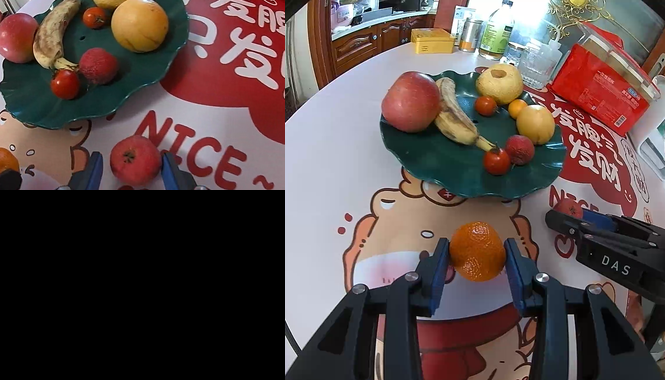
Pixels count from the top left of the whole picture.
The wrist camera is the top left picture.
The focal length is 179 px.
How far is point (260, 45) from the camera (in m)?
0.154
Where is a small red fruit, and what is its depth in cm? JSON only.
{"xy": [135, 160], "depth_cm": 10.6}
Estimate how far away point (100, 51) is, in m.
0.146
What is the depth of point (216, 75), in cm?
15.1
